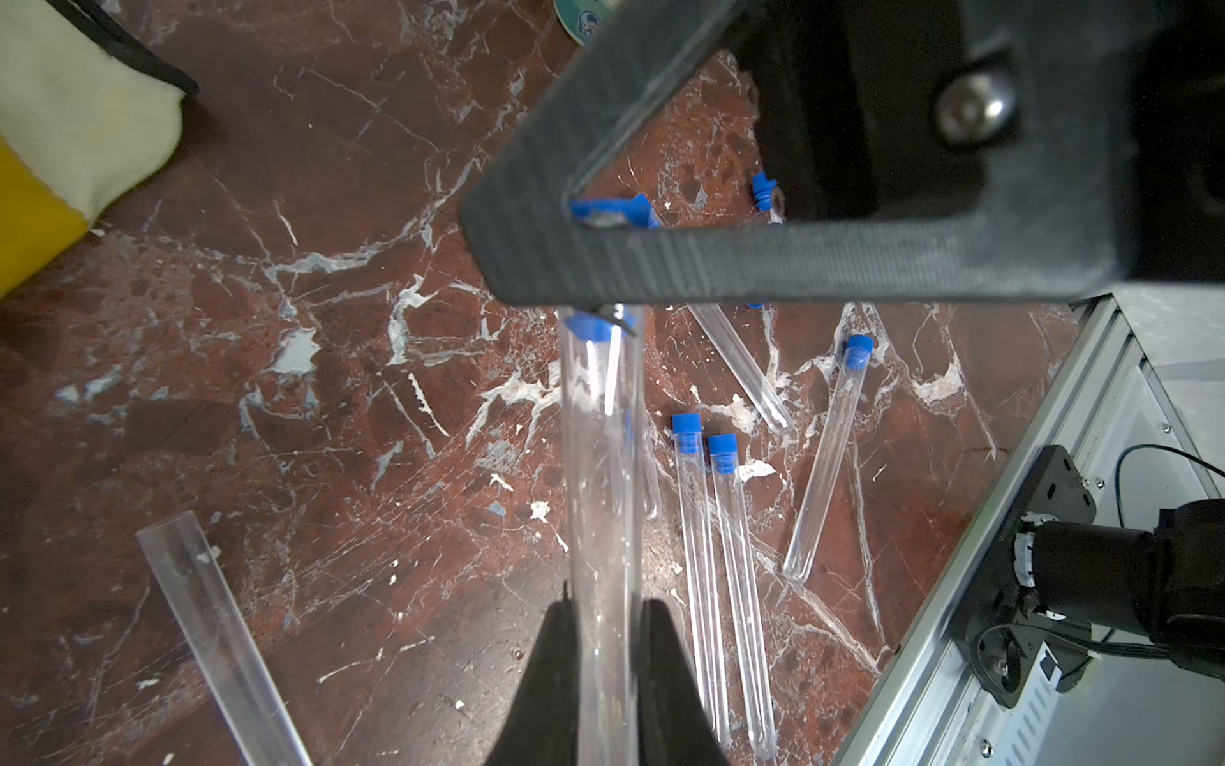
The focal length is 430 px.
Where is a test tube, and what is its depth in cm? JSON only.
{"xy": [844, 397], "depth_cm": 29.4}
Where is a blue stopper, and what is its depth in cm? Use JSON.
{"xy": [861, 344], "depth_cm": 29.2}
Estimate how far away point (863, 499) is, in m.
0.290
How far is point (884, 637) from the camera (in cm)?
27.9
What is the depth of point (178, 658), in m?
0.156
